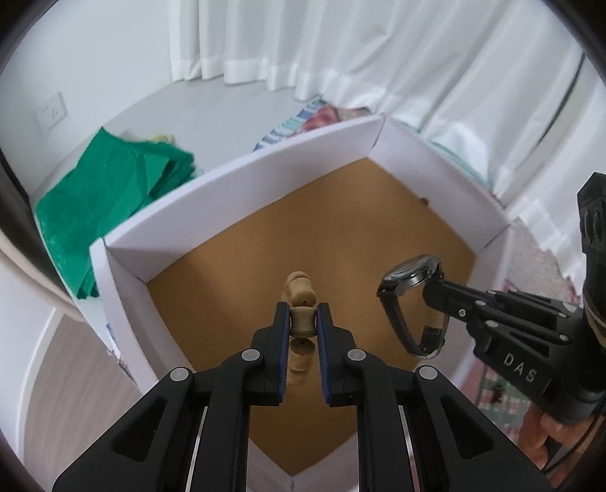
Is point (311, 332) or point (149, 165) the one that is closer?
point (311, 332)

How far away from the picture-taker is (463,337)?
0.20 m

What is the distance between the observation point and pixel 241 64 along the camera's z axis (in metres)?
0.52

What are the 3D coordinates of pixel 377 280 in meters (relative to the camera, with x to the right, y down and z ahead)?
(0.098, 0.038, 0.288)

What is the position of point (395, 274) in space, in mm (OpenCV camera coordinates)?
(59, 15, 136)

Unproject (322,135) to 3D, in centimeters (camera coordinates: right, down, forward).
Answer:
(2.8, -15.2, 28.3)

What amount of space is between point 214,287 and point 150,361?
0.442 ft

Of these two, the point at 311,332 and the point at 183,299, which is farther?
the point at 183,299

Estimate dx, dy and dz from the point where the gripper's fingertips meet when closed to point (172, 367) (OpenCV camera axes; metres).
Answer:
(-0.109, 0.064, 0.028)

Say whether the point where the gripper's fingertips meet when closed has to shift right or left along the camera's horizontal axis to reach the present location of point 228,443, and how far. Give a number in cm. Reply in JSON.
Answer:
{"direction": "left", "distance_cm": 1.8}

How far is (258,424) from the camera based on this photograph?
0.19 meters

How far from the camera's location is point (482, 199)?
0.929ft

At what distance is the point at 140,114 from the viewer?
468mm

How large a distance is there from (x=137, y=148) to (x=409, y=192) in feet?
1.64

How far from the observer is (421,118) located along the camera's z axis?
1.558 feet

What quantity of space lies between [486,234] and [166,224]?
46.2 centimetres

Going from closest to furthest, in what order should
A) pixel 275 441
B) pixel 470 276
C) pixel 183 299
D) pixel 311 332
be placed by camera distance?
pixel 311 332
pixel 275 441
pixel 183 299
pixel 470 276

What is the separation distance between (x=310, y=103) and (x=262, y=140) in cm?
23.1

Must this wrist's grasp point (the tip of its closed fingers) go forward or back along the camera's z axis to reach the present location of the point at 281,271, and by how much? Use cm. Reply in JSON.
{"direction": "forward", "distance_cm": 14.7}

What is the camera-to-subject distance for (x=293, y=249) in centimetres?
29.5

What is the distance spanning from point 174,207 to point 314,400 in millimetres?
243

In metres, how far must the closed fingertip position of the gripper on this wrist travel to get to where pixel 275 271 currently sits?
0.15

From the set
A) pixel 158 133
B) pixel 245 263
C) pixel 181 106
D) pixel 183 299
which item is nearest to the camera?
pixel 183 299

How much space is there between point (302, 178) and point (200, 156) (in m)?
0.21

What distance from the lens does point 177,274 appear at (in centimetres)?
25.6

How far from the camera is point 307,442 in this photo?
18.2cm
